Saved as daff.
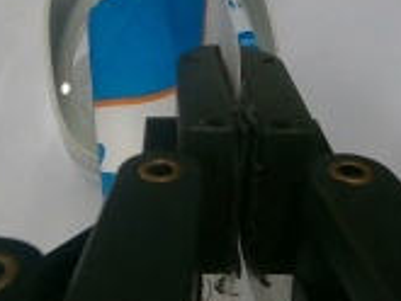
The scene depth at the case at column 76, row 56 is 7 in.
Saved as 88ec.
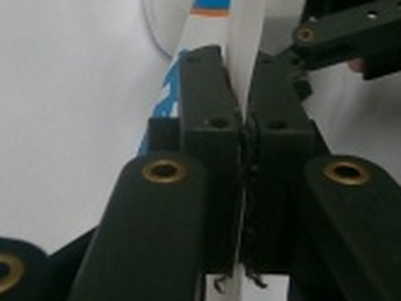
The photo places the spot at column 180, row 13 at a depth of 9 in.
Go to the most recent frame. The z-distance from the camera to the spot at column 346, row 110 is 11 in.
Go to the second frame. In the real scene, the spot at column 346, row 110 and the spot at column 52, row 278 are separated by 9 in, point to point.
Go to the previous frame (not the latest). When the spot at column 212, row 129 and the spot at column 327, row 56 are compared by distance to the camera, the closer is the spot at column 212, row 129.
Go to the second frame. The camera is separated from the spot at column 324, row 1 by 7 in.
